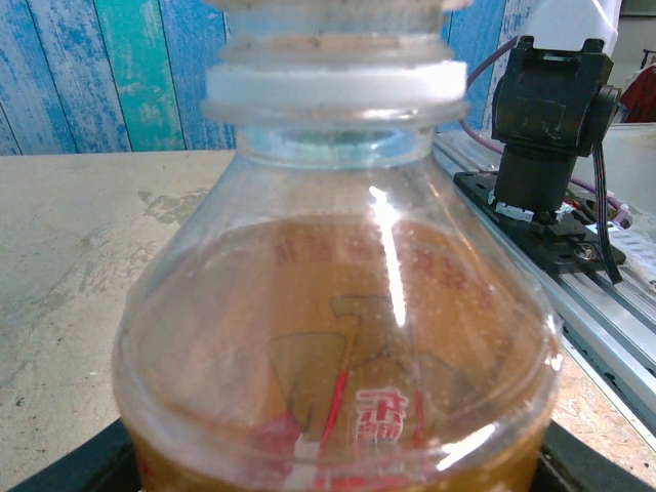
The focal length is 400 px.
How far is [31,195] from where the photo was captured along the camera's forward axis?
426 mm

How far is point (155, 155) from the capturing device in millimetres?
546

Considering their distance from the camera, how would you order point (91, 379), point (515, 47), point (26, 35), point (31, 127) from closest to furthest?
point (91, 379) < point (515, 47) < point (26, 35) < point (31, 127)

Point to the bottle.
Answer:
[337, 339]

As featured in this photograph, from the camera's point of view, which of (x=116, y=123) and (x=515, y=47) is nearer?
(x=515, y=47)

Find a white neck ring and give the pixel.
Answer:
(334, 89)

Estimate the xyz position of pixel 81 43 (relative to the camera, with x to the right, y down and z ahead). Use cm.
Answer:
(-33.6, -27.4, 53.4)

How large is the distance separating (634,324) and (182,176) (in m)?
0.46

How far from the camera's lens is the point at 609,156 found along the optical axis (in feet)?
1.89

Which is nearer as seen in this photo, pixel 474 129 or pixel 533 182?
pixel 533 182

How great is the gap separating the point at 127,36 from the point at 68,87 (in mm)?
116

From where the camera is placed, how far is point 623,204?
0.40 meters

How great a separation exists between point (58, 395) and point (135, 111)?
0.49 metres

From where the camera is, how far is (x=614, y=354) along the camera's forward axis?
0.24 m

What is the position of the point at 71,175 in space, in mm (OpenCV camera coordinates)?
(-312, -85, 478)

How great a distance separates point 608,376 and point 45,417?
31.5 cm

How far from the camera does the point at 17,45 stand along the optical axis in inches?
20.80

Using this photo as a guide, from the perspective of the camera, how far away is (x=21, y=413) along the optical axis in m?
0.20

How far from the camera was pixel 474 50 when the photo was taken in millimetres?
601
